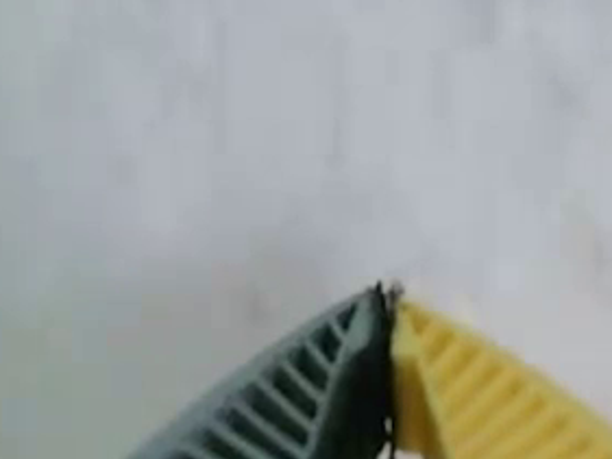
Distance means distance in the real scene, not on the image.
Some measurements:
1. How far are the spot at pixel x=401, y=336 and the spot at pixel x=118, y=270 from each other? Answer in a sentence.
The direct distance between the spot at pixel x=401, y=336 and the spot at pixel x=118, y=270 works out to 5.7 centimetres.
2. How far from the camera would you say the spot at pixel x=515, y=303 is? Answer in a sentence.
The spot at pixel x=515, y=303 appears at a camera distance of 14.7 centimetres.
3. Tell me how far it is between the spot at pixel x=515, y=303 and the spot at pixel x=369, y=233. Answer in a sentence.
The spot at pixel x=515, y=303 and the spot at pixel x=369, y=233 are 2.5 centimetres apart.
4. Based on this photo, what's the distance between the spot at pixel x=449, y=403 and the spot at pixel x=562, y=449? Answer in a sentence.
The 3D distance between the spot at pixel x=449, y=403 and the spot at pixel x=562, y=449 comes to 1.5 centimetres.
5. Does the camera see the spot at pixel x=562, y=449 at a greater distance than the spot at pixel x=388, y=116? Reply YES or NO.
NO
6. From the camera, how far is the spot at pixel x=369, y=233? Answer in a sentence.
The spot at pixel x=369, y=233 lies at roughly 15.4 centimetres from the camera.
